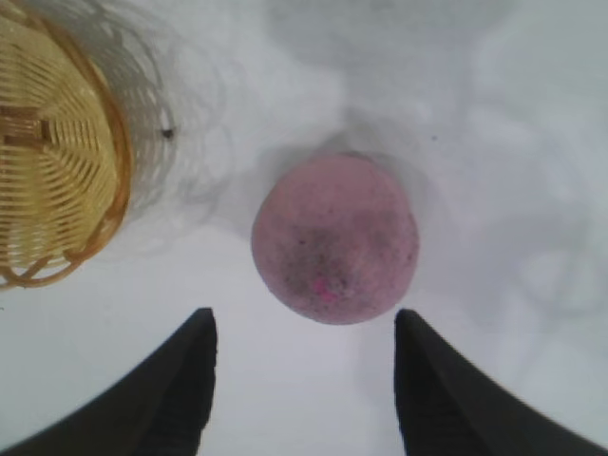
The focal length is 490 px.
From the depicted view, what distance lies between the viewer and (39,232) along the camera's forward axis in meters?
0.208

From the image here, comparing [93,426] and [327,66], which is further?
[327,66]

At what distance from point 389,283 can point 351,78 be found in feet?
0.261

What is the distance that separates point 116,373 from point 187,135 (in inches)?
5.53

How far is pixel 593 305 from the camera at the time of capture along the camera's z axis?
204 mm

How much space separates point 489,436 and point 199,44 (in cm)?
17.3

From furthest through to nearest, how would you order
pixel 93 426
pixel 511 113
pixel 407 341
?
pixel 511 113 → pixel 407 341 → pixel 93 426

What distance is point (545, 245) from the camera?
19.8 centimetres

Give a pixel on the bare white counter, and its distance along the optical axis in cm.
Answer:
(495, 191), 19.4 cm

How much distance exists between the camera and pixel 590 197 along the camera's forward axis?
18.9cm

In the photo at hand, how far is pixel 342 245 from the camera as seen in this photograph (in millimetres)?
162

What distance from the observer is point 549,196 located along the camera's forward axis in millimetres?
191

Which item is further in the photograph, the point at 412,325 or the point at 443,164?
the point at 443,164

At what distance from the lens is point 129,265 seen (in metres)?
0.237

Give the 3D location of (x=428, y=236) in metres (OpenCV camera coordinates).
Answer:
(0.051, 0.008, 0.205)

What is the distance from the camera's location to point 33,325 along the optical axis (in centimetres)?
26.1

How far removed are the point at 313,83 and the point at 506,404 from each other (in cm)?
14.2

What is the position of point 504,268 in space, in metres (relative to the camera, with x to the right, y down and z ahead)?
(0.083, 0.021, 0.205)
